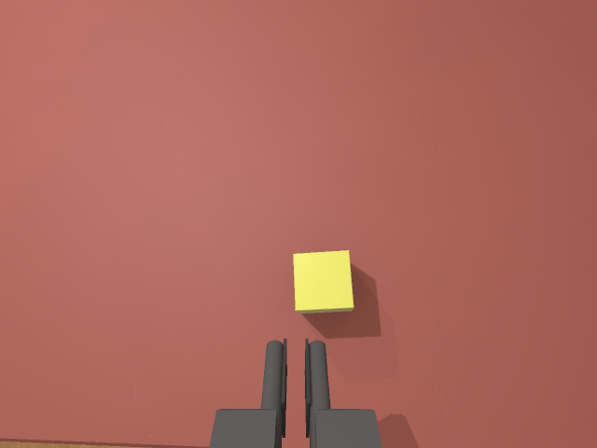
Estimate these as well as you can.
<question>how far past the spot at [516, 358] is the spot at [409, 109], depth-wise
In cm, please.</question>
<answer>Depth difference is 4.3 cm.</answer>
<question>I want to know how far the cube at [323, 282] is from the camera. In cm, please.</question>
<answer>About 17.1 cm.</answer>
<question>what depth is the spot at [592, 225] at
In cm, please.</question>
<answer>Depth: 19.2 cm.</answer>
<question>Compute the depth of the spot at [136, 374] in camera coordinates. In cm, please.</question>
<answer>The depth is 19.4 cm.</answer>
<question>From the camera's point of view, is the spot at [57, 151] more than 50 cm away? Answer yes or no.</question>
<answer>No</answer>
